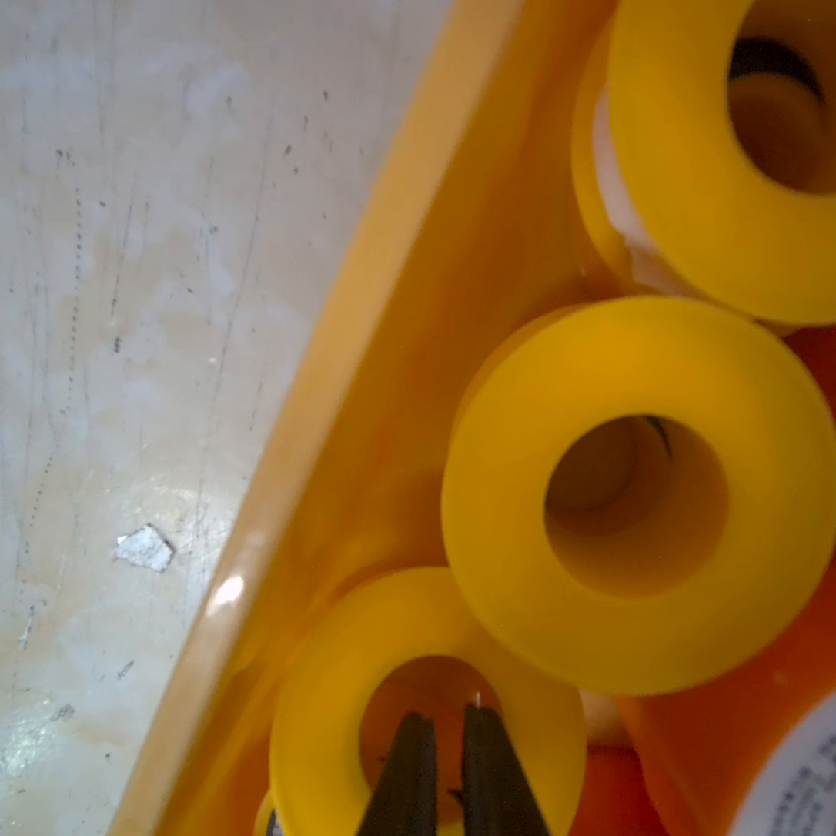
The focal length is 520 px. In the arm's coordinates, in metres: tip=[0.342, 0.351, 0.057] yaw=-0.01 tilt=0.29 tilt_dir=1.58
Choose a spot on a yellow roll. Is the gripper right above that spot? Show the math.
Yellow roll: at (319, 746)
Spot straight below the gripper: (453, 623)
Error right in the image ≈ -0.023 m
Error up in the image ≈ 0.003 m
Image right, in the arm's axes = (cos(yaw), sin(yaw)) = (cos(-0.01), sin(-0.01)) = (1.000, -0.010)
Image up, in the arm's axes = (-sin(yaw), cos(yaw)) = (0.010, 1.000)
Move = error right · image right + error up · image up = -0.023 · (1.000, -0.010) + 0.003 · (0.010, 1.000) = (-0.023, 0.003) m
Goal = tip + move = (0.342, 0.351) + (-0.023, 0.003) = (0.319, 0.354) m
Distance to move = √((-0.023)² + 0.003²) = 0.023 m
Lined up (within 0.02 m)? 0.023 ≥ 0.02, so no
